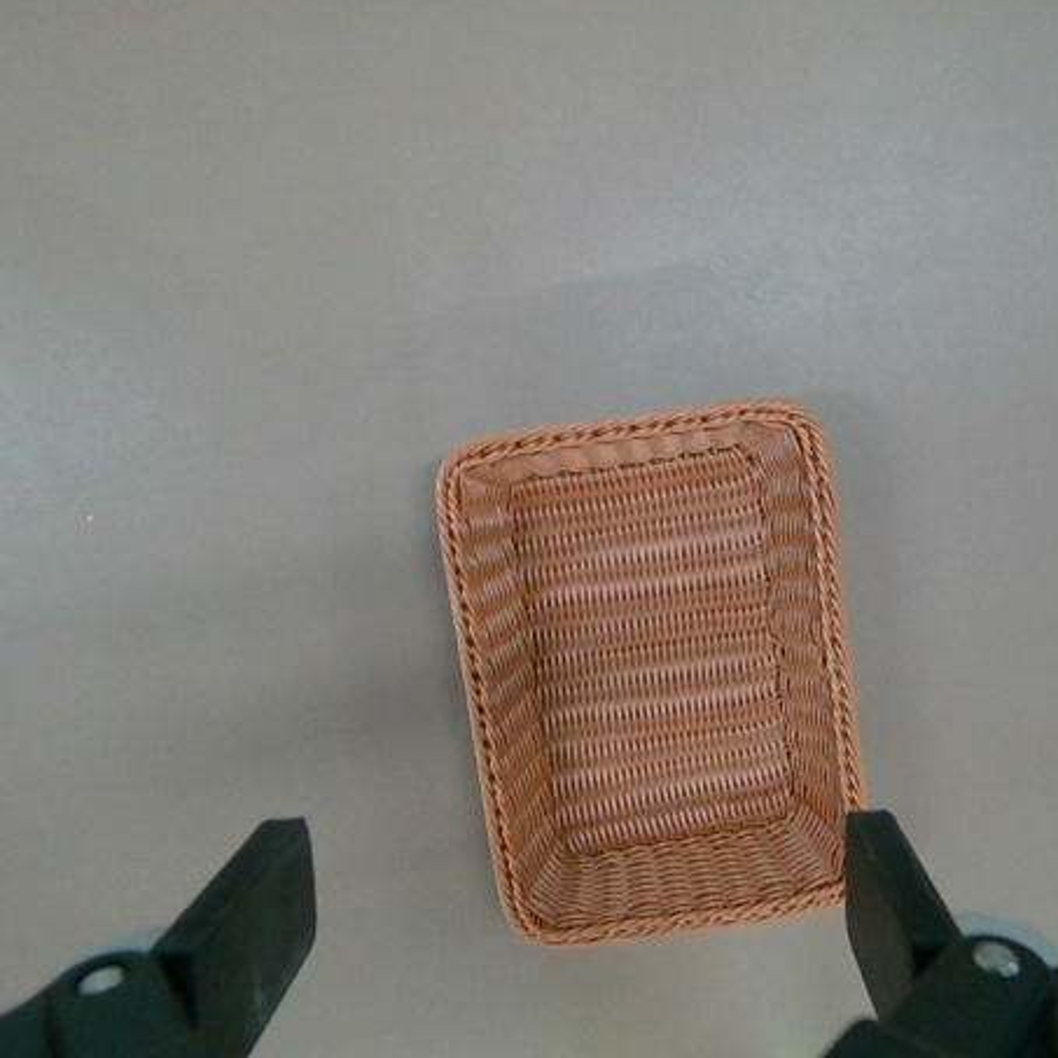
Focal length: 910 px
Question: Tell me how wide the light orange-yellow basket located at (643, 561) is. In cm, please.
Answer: About 24.2 centimetres across.

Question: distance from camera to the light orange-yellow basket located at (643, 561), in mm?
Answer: Roughly 619 millimetres from the viewpoint.

